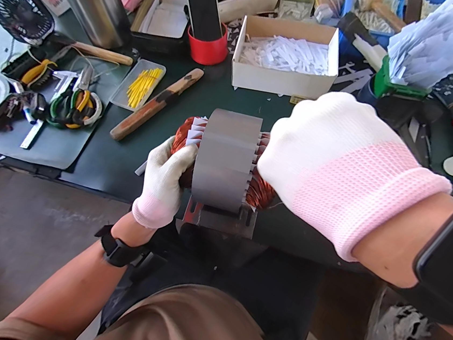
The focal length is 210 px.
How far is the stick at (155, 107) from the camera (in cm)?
52.1
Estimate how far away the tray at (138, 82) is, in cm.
54.8
